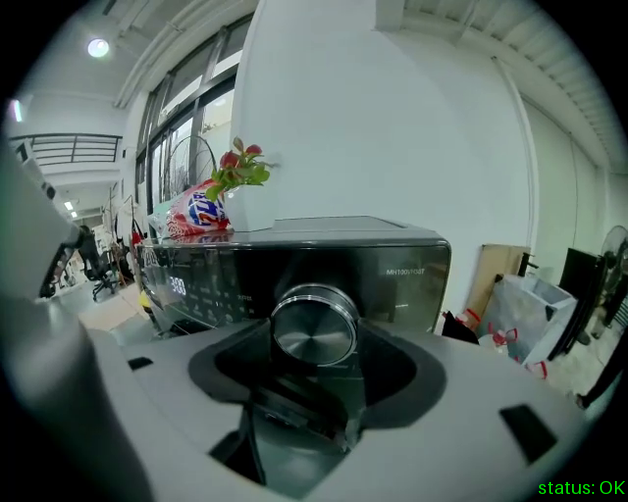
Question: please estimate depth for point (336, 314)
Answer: 9.2 centimeters

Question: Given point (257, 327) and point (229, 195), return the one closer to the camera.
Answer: point (257, 327)

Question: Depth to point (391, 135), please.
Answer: 66.4 centimeters

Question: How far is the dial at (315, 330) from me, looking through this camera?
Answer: 9.5 centimeters

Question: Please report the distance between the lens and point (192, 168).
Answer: 138.0 centimeters

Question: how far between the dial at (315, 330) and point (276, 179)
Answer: 97.3 centimeters

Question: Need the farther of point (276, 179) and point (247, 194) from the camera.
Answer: point (276, 179)

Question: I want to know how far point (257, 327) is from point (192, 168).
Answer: 219.5 centimeters

